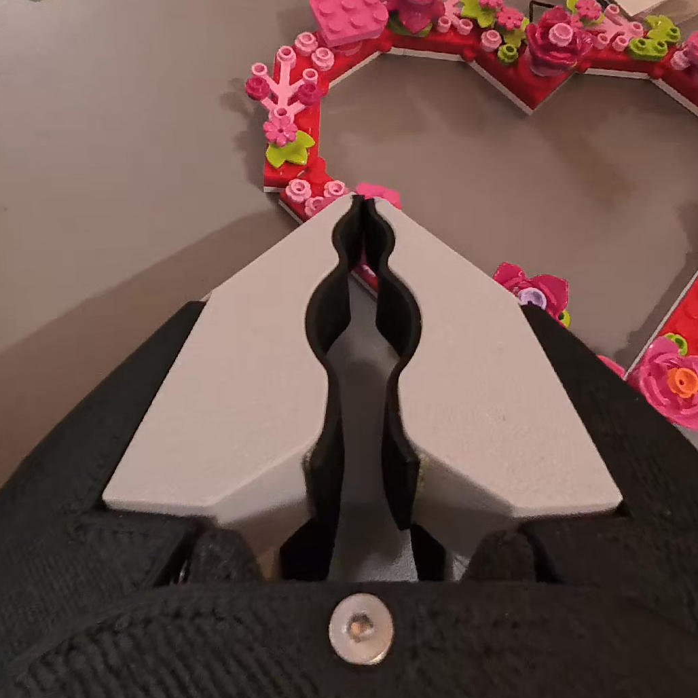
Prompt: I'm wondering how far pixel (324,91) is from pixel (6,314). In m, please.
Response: 0.115 m.

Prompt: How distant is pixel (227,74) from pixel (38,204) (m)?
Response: 0.073 m.

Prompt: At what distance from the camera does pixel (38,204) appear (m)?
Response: 0.157 m.

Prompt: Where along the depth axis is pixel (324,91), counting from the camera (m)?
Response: 0.172 m.

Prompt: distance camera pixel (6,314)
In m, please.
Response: 0.150 m.

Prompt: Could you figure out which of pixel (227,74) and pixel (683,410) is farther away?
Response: Pixel (227,74).

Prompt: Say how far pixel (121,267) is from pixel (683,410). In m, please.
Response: 0.156 m.

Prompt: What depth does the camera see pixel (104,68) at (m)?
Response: 0.169 m.

